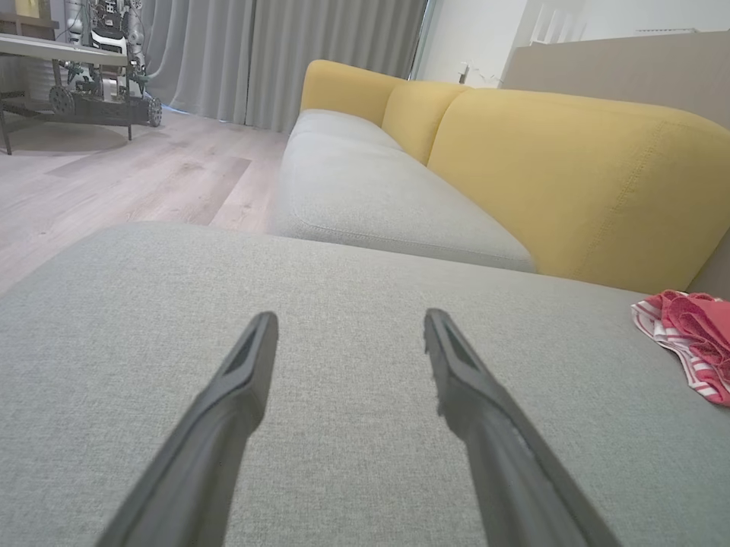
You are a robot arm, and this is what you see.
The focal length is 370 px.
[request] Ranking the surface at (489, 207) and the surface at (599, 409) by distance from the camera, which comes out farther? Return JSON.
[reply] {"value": "surface at (489, 207)"}
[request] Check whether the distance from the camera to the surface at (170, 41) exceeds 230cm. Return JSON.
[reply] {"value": true}
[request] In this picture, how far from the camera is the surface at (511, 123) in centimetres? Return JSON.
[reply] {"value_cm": 107.9}
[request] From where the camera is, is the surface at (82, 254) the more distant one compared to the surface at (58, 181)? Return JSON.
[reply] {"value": false}
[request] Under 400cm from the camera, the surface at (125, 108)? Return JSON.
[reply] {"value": true}
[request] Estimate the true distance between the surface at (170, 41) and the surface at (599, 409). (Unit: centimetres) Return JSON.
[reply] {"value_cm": 379.3}
